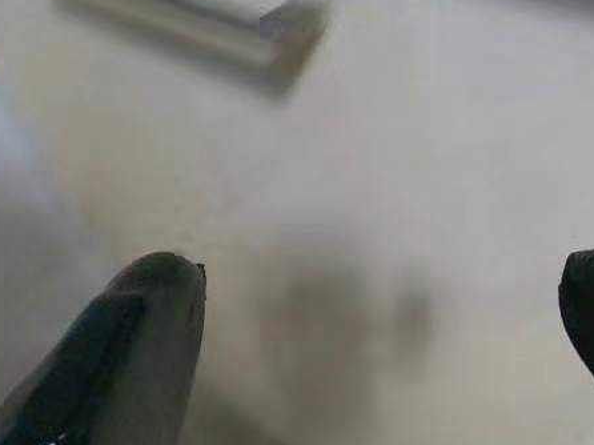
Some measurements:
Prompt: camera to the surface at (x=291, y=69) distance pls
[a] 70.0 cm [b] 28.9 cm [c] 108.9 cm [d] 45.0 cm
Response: [b] 28.9 cm

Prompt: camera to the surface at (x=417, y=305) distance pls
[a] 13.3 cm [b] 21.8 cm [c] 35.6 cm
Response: [c] 35.6 cm

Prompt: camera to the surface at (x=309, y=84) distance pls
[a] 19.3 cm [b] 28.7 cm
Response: [b] 28.7 cm

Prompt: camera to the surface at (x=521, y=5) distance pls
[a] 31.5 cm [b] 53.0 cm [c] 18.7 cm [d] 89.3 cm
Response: [c] 18.7 cm

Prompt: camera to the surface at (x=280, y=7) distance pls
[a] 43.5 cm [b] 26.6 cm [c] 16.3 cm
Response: [b] 26.6 cm

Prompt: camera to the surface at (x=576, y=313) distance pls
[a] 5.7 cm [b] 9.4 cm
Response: [b] 9.4 cm

